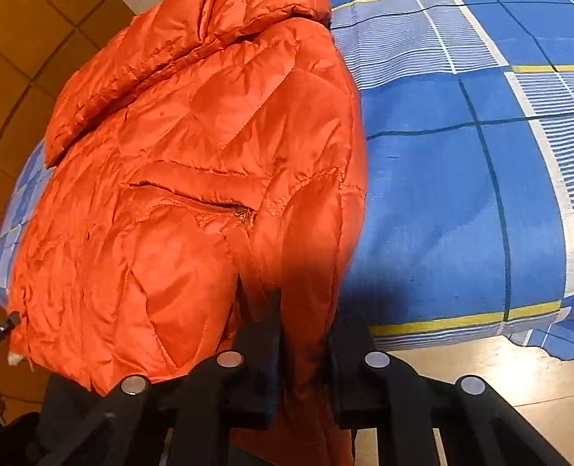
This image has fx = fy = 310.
The distance from the camera to the point at (74, 272) exceeds that to the point at (160, 401) by 161 mm.
The depth at the point at (372, 206) is 152 mm.
The distance from the point at (562, 203) to the point at (325, 316) is 132 mm.
The range from the camera to the point at (325, 316) is 98 mm.
The point at (562, 203) sits 111 mm from the camera.
The point at (74, 272) and the point at (230, 196) sit about 186 mm from each other.
The z-distance from the camera to the point at (413, 244) is 137 mm.
In camera coordinates, the point at (230, 196) has a depth of 153 mm.
